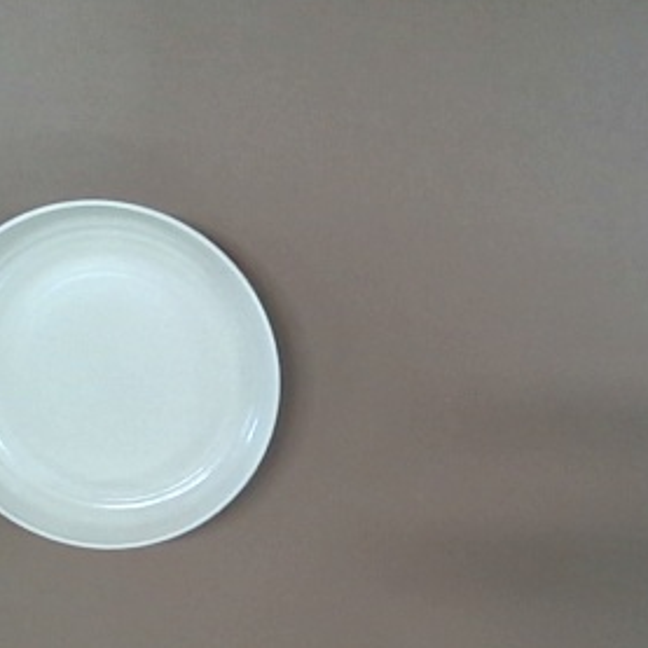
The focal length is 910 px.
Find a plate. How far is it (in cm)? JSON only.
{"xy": [99, 345], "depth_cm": 52.2}
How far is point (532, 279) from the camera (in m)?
0.521
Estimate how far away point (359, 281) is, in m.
0.519
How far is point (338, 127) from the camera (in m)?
0.498
